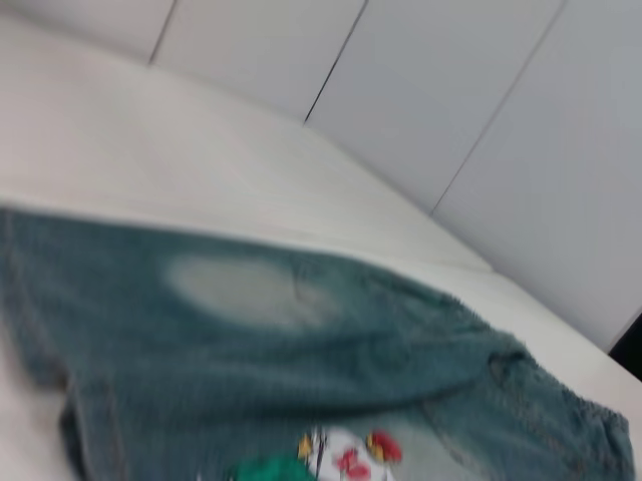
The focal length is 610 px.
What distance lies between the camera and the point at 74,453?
0.873 ft

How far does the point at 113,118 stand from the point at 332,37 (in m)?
0.687

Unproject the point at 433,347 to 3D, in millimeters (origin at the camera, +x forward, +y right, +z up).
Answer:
(492, 96, -83)

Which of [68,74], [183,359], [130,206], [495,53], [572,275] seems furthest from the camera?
[495,53]

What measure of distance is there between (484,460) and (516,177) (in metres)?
0.709

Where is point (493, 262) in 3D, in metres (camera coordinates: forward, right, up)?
(1.054, 0.307, -0.031)

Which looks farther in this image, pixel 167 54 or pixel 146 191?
pixel 167 54

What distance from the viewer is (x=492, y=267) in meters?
1.025

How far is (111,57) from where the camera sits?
1.007m

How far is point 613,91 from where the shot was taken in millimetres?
963

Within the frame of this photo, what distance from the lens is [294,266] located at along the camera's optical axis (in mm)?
568

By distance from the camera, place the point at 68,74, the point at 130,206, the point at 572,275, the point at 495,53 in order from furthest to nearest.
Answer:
the point at 495,53 > the point at 572,275 > the point at 68,74 > the point at 130,206

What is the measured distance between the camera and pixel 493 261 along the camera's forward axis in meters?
1.054

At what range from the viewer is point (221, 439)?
31.2cm

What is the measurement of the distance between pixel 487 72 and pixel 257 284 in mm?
780

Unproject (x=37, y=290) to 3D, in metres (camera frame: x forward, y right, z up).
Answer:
(0.353, -0.159, -0.027)

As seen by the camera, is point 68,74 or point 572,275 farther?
point 572,275

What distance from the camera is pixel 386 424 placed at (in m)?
0.411

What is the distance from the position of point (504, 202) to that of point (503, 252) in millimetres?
86

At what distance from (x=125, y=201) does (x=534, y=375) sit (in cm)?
40.9

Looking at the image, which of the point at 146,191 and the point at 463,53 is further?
the point at 463,53

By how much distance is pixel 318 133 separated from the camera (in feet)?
4.416

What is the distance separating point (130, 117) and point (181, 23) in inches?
15.91
